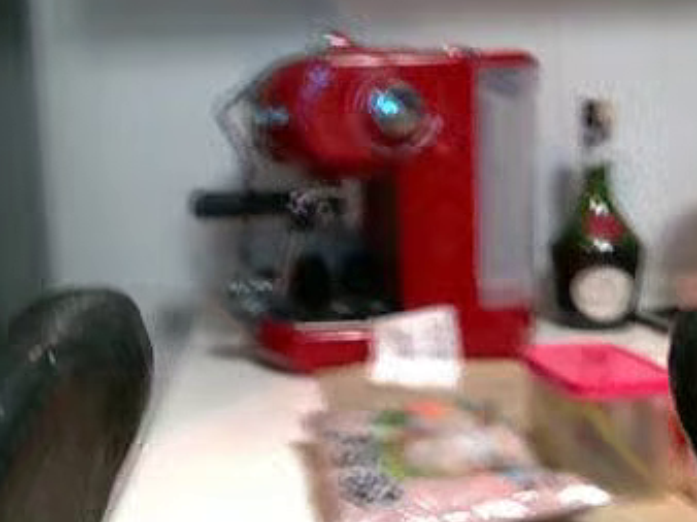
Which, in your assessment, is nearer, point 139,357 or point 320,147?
point 139,357

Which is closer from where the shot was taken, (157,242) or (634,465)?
(634,465)

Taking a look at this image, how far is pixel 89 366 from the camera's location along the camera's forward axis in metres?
0.081

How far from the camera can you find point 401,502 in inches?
15.69

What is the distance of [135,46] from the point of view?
89.1 cm

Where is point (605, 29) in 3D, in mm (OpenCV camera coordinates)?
(285, -257, 934)

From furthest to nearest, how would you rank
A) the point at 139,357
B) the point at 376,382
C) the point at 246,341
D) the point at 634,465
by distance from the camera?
1. the point at 246,341
2. the point at 376,382
3. the point at 634,465
4. the point at 139,357

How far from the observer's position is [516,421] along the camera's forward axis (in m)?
0.493

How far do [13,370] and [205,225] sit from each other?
86.1 centimetres

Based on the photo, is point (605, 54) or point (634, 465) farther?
point (605, 54)

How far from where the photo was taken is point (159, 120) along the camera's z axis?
0.903 m

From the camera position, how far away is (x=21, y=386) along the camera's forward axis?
0.070 m

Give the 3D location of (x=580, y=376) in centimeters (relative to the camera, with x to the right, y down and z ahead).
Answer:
(12.1, 6.1, 44.5)

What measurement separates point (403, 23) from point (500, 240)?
304 mm

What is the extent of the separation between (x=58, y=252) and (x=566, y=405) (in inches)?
25.26

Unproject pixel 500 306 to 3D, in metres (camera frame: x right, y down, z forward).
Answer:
(0.132, 0.040, 0.745)

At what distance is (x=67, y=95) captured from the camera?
889 mm

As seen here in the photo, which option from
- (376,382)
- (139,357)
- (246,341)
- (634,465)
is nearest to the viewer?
(139,357)

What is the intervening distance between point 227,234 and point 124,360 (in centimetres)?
84.3

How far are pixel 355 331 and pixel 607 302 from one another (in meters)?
0.283

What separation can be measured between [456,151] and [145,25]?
383 mm

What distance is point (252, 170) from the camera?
0.815 m

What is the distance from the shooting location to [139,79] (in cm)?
89.5
